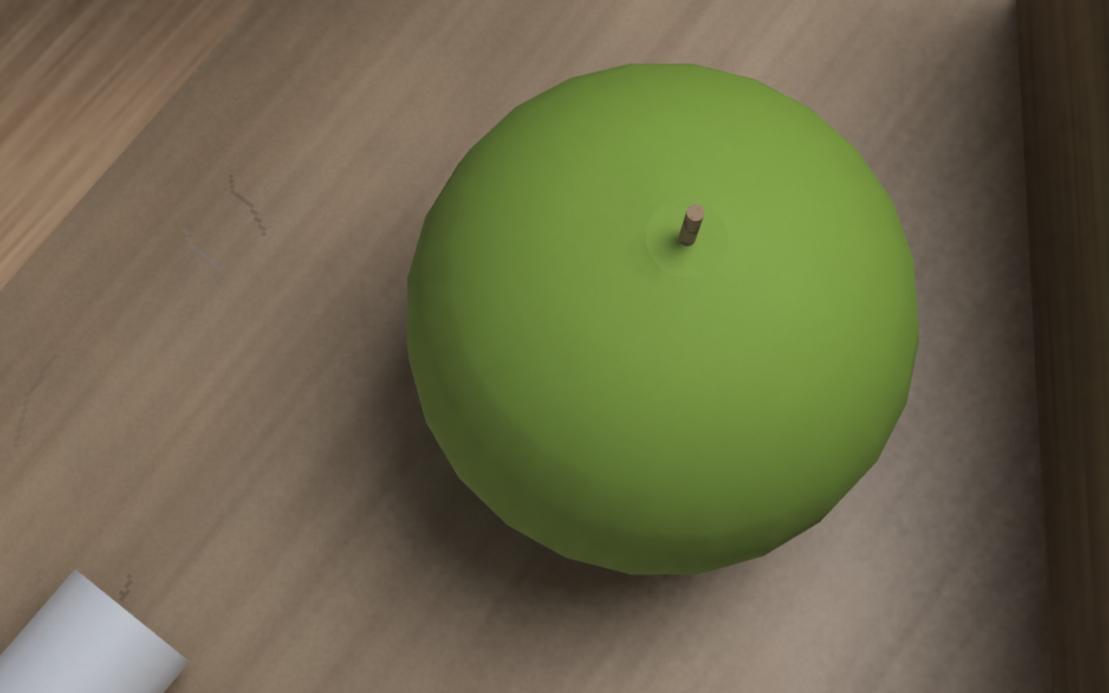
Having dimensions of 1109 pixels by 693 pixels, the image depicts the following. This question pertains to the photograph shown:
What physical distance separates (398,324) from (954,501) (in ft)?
0.351

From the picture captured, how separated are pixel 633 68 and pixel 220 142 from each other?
0.096 metres

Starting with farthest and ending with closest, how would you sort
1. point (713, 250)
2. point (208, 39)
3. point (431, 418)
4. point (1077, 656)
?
point (208, 39) > point (1077, 656) > point (431, 418) > point (713, 250)

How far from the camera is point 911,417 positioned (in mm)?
328

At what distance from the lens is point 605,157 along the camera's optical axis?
0.855 feet

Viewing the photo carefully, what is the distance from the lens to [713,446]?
0.256 meters

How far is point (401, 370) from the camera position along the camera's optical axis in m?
0.327

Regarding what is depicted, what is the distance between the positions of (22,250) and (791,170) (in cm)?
15.0

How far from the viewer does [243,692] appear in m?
0.309

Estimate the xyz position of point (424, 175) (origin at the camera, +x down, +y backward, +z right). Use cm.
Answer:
(-3.2, -33.8, -2.5)

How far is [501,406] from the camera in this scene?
26.1cm

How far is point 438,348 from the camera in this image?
0.886 feet

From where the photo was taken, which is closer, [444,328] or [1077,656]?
[444,328]

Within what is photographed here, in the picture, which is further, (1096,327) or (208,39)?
(208,39)

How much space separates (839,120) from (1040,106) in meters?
0.038

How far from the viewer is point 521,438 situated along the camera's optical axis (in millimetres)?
262

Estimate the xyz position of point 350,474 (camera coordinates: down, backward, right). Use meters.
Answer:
(0.023, -0.321, -0.037)

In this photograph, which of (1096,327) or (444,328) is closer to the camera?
(444,328)

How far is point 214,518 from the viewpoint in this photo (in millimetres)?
317

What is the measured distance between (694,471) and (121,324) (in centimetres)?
12.4

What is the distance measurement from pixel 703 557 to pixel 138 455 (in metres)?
0.109

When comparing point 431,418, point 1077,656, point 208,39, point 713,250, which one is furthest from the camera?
point 208,39

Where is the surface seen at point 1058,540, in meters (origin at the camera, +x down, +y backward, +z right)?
(0.034, -0.315, 0.089)
